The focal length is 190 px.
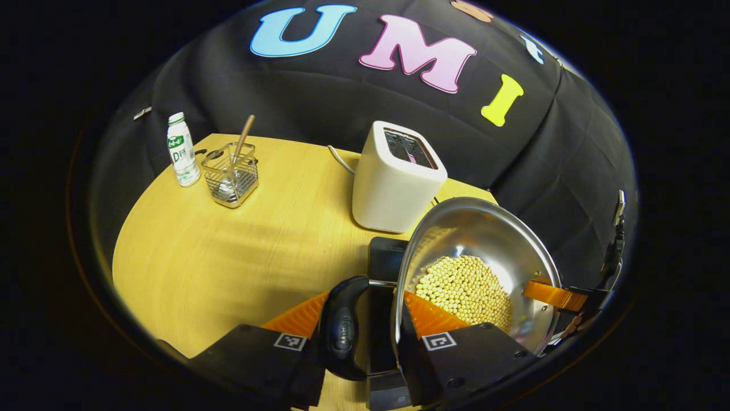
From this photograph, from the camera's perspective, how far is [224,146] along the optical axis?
27.1 cm

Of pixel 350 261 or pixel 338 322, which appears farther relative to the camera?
pixel 350 261

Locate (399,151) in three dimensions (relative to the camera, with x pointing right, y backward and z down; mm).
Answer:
(57, -279, -103)

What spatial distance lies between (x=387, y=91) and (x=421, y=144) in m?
0.312

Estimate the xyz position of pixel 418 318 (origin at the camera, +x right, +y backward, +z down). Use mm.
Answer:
(32, -86, 74)

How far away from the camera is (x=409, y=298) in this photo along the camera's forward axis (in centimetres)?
11.2

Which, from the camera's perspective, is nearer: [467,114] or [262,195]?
[262,195]

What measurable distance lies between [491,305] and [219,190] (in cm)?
48.6

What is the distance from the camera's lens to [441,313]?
0.288ft

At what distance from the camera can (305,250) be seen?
282 mm

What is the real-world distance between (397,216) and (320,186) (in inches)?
7.85

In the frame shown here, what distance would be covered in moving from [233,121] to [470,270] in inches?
32.04

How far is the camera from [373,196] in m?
0.282

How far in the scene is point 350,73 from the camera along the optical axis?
424mm

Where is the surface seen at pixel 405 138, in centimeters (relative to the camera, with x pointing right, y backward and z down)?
(8.6, -35.4, -16.6)

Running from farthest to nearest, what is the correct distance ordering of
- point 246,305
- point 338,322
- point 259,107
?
point 259,107 → point 246,305 → point 338,322

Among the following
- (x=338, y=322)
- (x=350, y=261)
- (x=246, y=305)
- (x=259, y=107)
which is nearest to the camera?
(x=338, y=322)

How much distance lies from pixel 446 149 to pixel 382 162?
0.528 m

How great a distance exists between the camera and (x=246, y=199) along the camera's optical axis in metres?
0.318

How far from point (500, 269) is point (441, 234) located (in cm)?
13.4

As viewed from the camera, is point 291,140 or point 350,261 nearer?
point 350,261

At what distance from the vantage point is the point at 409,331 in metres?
0.072

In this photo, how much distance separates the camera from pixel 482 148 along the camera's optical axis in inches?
24.47
